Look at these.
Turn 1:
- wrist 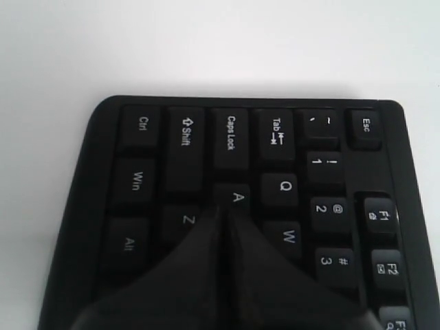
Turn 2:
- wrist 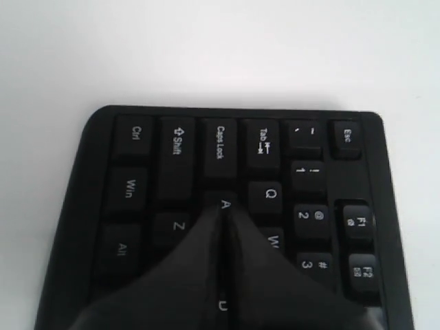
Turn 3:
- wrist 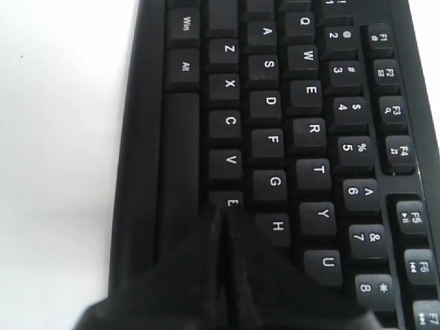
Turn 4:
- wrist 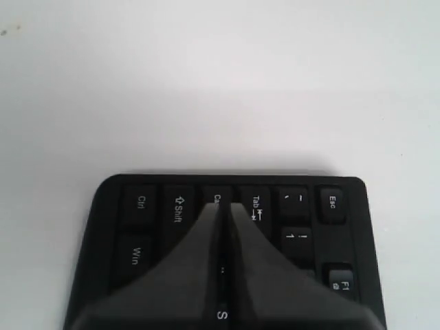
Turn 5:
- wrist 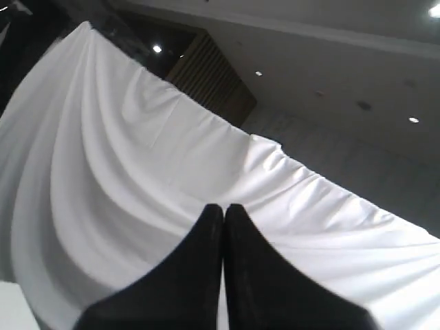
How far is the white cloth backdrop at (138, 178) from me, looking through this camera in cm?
167.8 centimetres
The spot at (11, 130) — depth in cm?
245.4 centimetres
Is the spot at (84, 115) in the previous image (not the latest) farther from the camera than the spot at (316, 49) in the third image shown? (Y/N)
Y
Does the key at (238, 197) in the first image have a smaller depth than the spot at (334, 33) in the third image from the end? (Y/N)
Y
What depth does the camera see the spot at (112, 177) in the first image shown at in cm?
13.6 centimetres
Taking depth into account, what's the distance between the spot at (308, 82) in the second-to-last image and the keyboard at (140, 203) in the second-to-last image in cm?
12.9 centimetres
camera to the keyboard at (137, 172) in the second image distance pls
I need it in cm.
14.3 centimetres
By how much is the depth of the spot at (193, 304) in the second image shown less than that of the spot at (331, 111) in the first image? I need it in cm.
8.9 centimetres
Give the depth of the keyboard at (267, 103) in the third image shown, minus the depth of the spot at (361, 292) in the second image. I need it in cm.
2.6 centimetres
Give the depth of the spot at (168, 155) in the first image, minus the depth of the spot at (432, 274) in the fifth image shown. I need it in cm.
-91.9 centimetres
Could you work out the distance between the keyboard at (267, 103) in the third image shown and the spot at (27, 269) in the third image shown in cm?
13.2 centimetres
